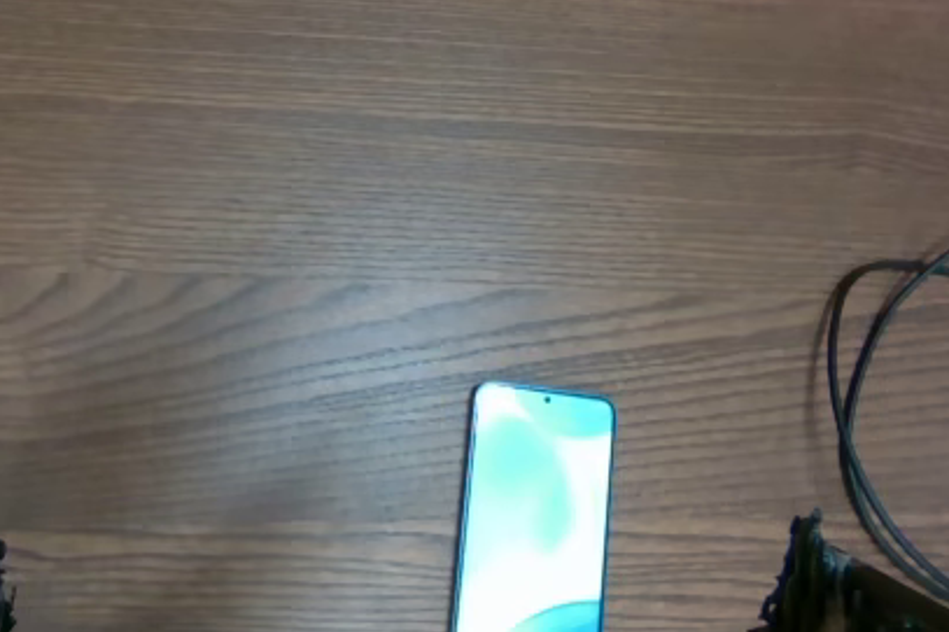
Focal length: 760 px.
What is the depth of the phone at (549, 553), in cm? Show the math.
True span ≈ 7.4 cm
Edge pixels: (460, 545), (604, 559)
Apparent span = √((604 - 460)² + (559 - 545)²) = 145 px
Depth = focal length · true span / apparent span = 760 · 7.4 / 145 = 38.8 cm
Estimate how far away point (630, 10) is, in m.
0.440
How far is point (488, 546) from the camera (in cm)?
37.2
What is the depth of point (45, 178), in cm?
37.3
